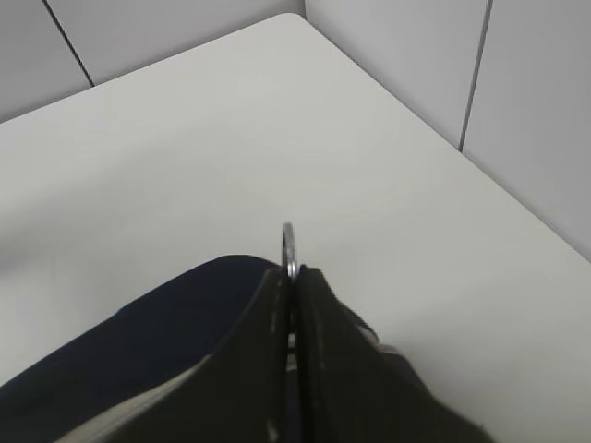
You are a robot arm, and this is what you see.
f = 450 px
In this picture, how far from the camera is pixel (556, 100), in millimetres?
361 millimetres
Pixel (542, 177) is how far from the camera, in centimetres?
40.8 centimetres
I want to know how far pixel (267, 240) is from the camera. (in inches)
17.7 inches
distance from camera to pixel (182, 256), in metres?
0.453 metres
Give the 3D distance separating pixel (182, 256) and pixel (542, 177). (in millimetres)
345 millimetres
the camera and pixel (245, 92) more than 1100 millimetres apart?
No
